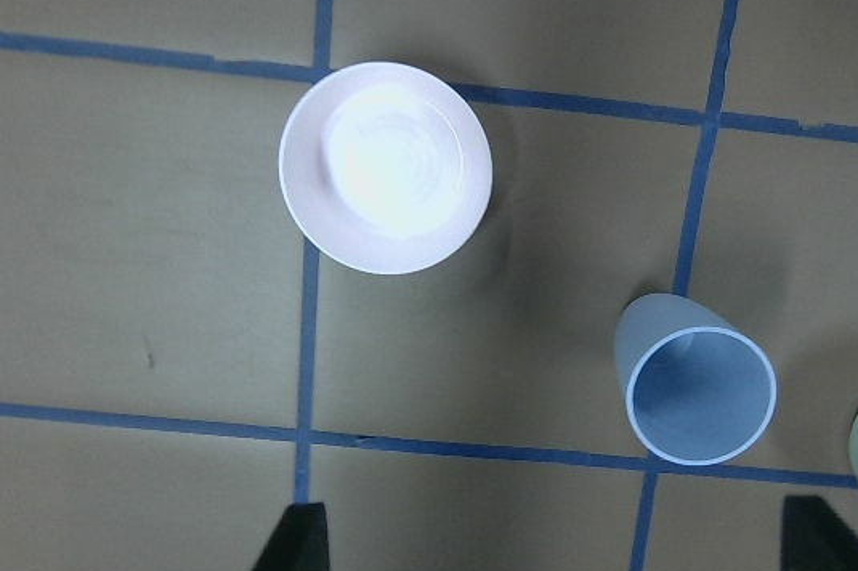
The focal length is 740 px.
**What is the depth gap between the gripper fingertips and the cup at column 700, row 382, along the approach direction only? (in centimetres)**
29.2 cm

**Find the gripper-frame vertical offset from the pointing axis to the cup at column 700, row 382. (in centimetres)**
5.6 cm down

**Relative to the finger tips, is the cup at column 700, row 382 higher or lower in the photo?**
higher

